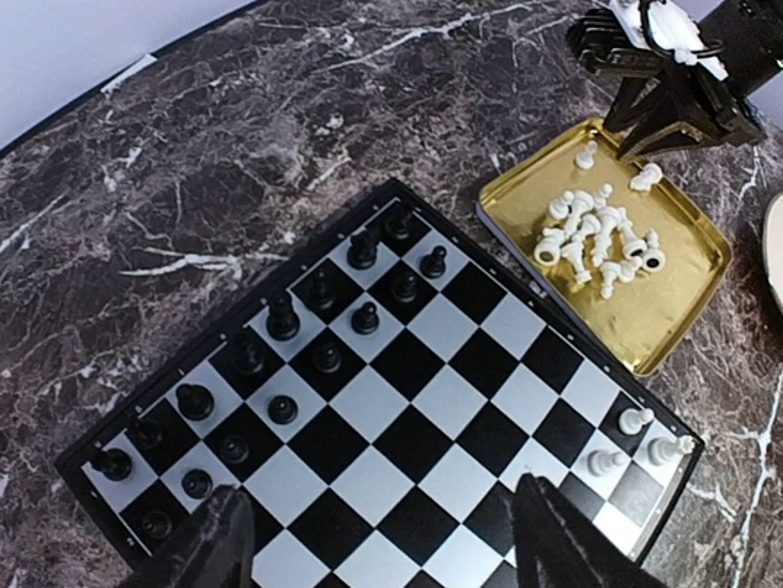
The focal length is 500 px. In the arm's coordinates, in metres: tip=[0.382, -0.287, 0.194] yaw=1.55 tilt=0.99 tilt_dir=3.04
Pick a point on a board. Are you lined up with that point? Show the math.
Board: pixel (379, 492)
Going straight down, the gripper lands at: (343, 520)
Gap right in the image ≈ 0.018 m
Gap up in the image ≈ 0.014 m
Image right, in the arm's axes = (cos(yaw), sin(yaw)) = (cos(1.55), sin(1.55)) = (0.021, 1.000)
Image up, in the arm's axes = (-sin(yaw), cos(yaw)) = (-1.000, 0.021)
Move = gap right · image right + gap up · image up = 0.018 · (0.021, 1.000) + 0.014 · (-1.000, 0.021) = (-0.014, 0.018) m
New position = tip + move = (0.382, -0.287) + (-0.014, 0.018) = (0.368, -0.269) m
Distance to move = √((-0.014)² + 0.018²) = 0.023 m
Lined up (within 0.02 m)? 0.023 ≥ 0.02, so no
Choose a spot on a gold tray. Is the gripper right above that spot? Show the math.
Gold tray: pixel (649, 313)
Going straight down, the gripper lands at: (343, 520)
Gap right in the image ≈ 0.218 m
Gap up in the image ≈ 0.124 m
Image right, in the arm's axes = (cos(yaw), sin(yaw)) = (cos(1.55), sin(1.55)) = (0.021, 1.000)
Image up, in the arm's axes = (-sin(yaw), cos(yaw)) = (-1.000, 0.021)
Move = gap right · image right + gap up · image up = 0.218 · (0.021, 1.000) + 0.124 · (-1.000, 0.021) = (-0.119, 0.221) m
New position = tip + move = (0.382, -0.287) + (-0.119, 0.221) = (0.263, -0.066) m
Distance to move = √((-0.119)² + 0.221²) = 0.251 m
Lined up (within 0.02 m)? 0.251 ≥ 0.02, so no
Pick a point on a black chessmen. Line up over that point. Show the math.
Black chessmen: pixel (195, 400)
Going straight down, the gripper lands at: (343, 520)
Gap right in the image ≈ -0.077 m
Gap up in the image ≈ 0.056 m
Image right, in the arm's axes = (cos(yaw), sin(yaw)) = (cos(1.55), sin(1.55)) = (0.021, 1.000)
Image up, in the arm's axes = (-sin(yaw), cos(yaw)) = (-1.000, 0.021)
Move = gap right · image right + gap up · image up = -0.077 · (0.021, 1.000) + 0.056 · (-1.000, 0.021) = (-0.058, -0.076) m
New position = tip + move = (0.382, -0.287) + (-0.058, -0.076) = (0.324, -0.363) m
Distance to move = √((-0.058)² + (-0.076)²) = 0.096 m
Lined up before the move (within 0.02 m)? 0.096 ≥ 0.02, so no
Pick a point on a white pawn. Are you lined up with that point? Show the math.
White pawn: pixel (633, 421)
Going straight down, the gripper lands at: (343, 520)
Gap right in the image ≈ 0.171 m
Gap up in the image ≈ 0.044 m
Image right, in the arm's axes = (cos(yaw), sin(yaw)) = (cos(1.55), sin(1.55)) = (0.021, 1.000)
Image up, in the arm's axes = (-sin(yaw), cos(yaw)) = (-1.000, 0.021)
Move = gap right · image right + gap up · image up = 0.171 · (0.021, 1.000) + 0.044 · (-1.000, 0.021) = (-0.040, 0.172) m
New position = tip + move = (0.382, -0.287) + (-0.040, 0.172) = (0.342, -0.115) m
Distance to move = √((-0.040)² + 0.172²) = 0.177 m
Lined up (within 0.02 m)? 0.177 ≥ 0.02, so no
